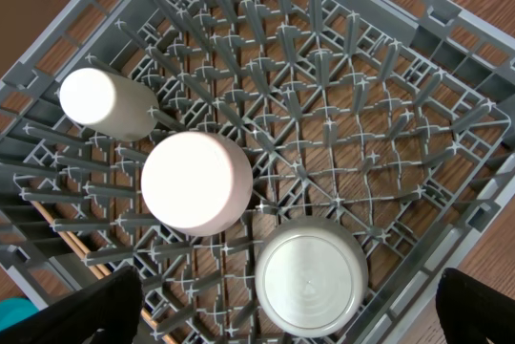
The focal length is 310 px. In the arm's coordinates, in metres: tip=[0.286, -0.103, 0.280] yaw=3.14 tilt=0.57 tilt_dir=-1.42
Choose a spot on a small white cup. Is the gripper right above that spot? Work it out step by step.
Small white cup: at (107, 101)
Spot straight below the gripper: (309, 238)
Error right in the image ≈ -0.200 m
Error up in the image ≈ 0.131 m
Image right, in the arm's axes = (cos(yaw), sin(yaw)) = (cos(3.14), sin(3.14)) = (-1.000, 0.002)
Image up, in the arm's axes = (-sin(yaw), cos(yaw)) = (-0.002, -1.000)
Move = error right × image right + error up × image up = -0.200 × (-1.000, 0.002) + 0.131 × (-0.002, -1.000) = (0.200, -0.131) m
Target = tip + move = (0.286, -0.103) + (0.200, -0.131) = (0.486, -0.234) m
Length of the move = √(0.200² + (-0.131)²) = 0.239 m
Lined up (within 0.02 m)? 0.239 ≥ 0.02, so no
